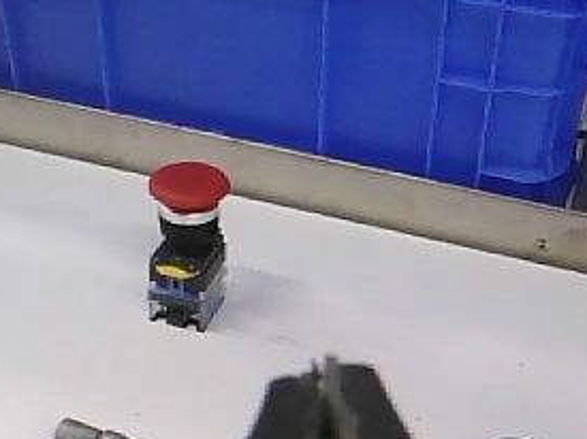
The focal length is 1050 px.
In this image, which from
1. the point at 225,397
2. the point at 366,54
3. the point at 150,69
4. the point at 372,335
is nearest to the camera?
the point at 225,397

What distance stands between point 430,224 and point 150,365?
193mm

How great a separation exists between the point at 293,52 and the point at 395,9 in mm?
69

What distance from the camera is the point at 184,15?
0.591m

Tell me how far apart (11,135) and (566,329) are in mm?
363

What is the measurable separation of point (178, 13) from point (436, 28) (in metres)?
0.150

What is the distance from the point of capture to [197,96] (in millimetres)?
625

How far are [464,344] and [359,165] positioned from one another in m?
0.135

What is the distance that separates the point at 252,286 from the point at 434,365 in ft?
0.350

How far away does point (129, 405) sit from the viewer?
475mm

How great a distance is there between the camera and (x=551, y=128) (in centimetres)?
56.2

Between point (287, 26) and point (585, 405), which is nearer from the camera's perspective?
point (585, 405)

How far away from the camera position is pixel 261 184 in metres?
0.630

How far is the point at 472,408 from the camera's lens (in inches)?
19.19

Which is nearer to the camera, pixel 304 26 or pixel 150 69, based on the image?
pixel 304 26

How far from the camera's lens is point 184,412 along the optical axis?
473 mm

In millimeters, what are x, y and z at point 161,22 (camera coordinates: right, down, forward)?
(-76, -114, 600)

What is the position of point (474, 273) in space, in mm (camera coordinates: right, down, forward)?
(100, 30, 578)

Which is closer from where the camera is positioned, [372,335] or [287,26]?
[372,335]

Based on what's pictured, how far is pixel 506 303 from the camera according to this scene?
0.557 m

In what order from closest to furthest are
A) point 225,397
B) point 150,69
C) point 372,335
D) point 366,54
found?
1. point 225,397
2. point 372,335
3. point 366,54
4. point 150,69

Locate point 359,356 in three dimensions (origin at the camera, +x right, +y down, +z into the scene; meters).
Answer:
(0.032, 0.067, 0.514)

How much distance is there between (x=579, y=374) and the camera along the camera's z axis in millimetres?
512
